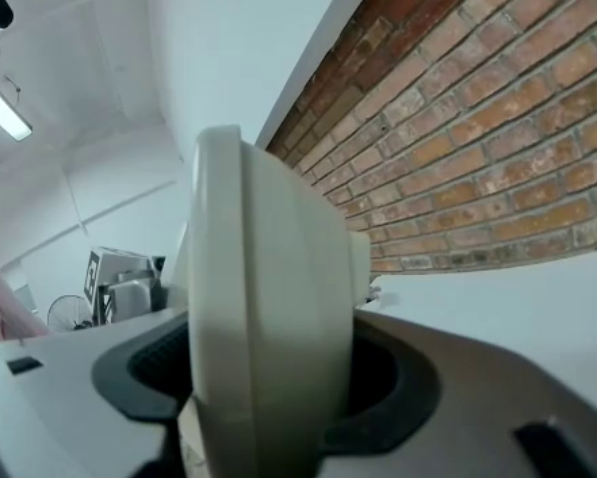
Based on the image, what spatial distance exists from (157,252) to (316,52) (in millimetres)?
2286

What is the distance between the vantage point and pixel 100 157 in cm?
162.2

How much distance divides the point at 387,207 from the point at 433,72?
375 mm

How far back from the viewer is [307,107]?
60.0 cm

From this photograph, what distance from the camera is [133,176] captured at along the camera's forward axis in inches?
71.41

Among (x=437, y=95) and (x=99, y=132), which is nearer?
(x=437, y=95)

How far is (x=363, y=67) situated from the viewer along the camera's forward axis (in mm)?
401

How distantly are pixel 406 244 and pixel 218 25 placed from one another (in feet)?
3.197

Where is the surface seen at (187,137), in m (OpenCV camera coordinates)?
(-0.944, -0.867, 1.447)

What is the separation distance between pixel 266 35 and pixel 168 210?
215.3cm

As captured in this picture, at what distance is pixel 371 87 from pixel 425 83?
0.136m

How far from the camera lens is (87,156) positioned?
5.037 ft

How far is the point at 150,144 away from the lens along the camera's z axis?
192.2 centimetres

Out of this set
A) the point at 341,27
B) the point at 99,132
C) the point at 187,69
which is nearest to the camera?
the point at 341,27

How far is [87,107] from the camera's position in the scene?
1147 mm

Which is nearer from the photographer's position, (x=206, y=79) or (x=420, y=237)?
(x=420, y=237)

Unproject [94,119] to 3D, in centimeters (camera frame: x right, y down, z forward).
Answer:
(-226.6, -128.0, 133.6)

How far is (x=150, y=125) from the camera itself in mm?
1925

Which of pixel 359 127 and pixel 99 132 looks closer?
pixel 359 127

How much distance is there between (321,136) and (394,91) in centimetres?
28.7

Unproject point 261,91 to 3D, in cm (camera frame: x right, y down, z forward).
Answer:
(-9.8, -44.5, 51.3)

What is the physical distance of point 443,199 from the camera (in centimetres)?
45.9

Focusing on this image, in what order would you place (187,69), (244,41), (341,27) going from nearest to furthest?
(341,27) → (244,41) → (187,69)
